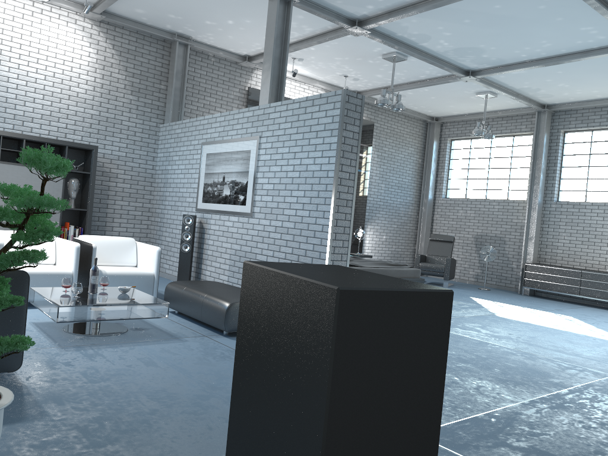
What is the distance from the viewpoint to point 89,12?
7741 mm

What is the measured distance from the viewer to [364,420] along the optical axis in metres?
0.54

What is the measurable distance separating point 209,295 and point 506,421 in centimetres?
282

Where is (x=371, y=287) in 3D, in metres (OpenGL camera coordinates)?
(0.07, -0.06, -0.54)

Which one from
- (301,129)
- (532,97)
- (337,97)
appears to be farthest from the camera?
(532,97)

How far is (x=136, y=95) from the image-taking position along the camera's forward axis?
339 inches

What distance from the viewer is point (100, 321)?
4.59 meters

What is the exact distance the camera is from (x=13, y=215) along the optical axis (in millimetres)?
2406

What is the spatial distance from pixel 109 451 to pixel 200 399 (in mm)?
804

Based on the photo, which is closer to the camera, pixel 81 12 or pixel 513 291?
pixel 81 12

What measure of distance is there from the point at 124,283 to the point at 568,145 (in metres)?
9.48

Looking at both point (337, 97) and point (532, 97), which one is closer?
point (337, 97)

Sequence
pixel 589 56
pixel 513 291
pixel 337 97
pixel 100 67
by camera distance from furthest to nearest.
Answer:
pixel 513 291 → pixel 100 67 → pixel 589 56 → pixel 337 97

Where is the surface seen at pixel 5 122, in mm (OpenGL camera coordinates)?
(-4222, 1500, -7452)

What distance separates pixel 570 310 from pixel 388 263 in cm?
323

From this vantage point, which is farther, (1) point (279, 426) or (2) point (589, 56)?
(2) point (589, 56)

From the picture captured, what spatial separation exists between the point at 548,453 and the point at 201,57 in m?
8.35

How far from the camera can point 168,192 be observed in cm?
847

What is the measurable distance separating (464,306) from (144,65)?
6.48 m

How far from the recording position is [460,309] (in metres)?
7.99

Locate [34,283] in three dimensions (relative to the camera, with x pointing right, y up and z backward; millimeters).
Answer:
(-2661, -547, -5191)

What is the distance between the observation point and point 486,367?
14.8 feet

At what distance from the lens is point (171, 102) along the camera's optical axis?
869cm
